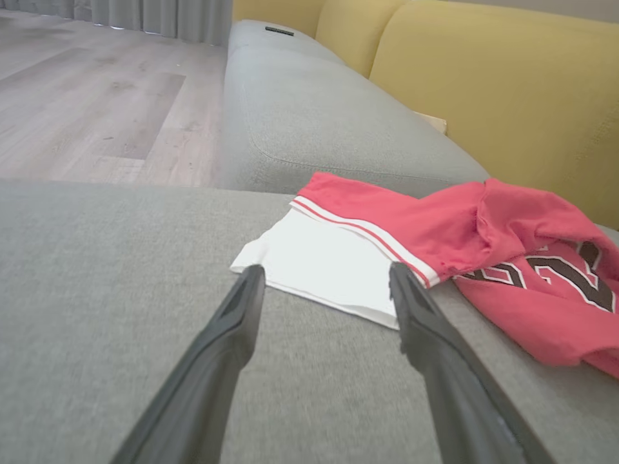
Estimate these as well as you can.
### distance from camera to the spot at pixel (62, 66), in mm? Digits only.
1711

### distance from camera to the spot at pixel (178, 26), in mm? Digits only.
3016

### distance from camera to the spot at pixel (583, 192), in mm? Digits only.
606

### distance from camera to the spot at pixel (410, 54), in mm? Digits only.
1157

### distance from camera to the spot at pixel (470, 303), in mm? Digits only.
239

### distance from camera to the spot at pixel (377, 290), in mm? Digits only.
225

